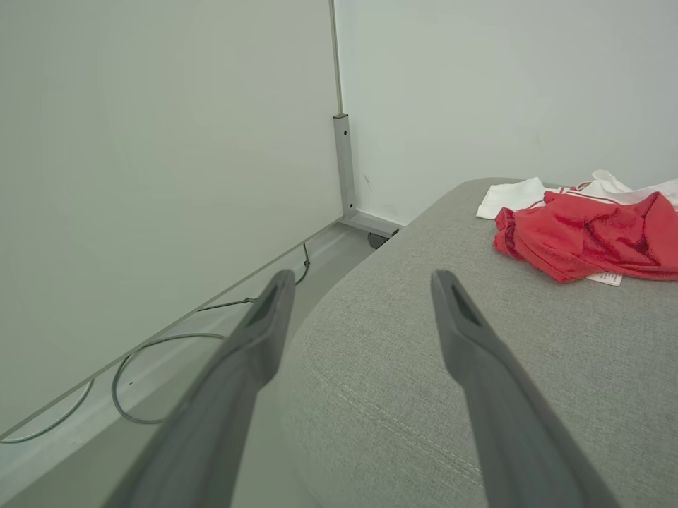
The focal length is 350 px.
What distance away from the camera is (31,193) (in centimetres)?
48.3

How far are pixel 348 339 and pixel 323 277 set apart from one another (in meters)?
0.625

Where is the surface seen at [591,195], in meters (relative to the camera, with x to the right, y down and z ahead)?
(0.310, -0.072, 0.401)

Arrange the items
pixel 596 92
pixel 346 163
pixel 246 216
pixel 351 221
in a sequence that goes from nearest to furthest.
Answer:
1. pixel 596 92
2. pixel 246 216
3. pixel 346 163
4. pixel 351 221

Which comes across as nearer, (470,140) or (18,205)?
(18,205)

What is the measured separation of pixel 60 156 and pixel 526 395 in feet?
2.066

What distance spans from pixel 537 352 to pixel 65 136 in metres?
0.638

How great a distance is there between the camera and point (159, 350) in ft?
2.430

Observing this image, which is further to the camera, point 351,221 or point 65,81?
point 351,221

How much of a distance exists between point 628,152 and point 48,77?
0.889 meters

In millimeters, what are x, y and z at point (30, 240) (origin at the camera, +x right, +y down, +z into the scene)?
(-438, -19, 497)

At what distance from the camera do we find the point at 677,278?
0.285 meters

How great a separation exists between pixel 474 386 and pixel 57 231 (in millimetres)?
632

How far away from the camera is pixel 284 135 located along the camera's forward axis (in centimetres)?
77.1

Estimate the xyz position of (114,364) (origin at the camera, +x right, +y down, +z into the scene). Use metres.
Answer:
(-0.407, 0.201, 0.645)

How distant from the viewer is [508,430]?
0.060 metres

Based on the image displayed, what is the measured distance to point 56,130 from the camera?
0.480 m

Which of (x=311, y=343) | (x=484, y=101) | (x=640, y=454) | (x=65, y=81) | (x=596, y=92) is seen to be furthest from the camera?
(x=484, y=101)

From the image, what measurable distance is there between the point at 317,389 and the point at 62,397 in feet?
1.766

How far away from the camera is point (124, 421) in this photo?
2.094 ft

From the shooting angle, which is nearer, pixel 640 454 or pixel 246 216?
pixel 640 454

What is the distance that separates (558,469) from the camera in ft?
0.170

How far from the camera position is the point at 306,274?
96.7 cm
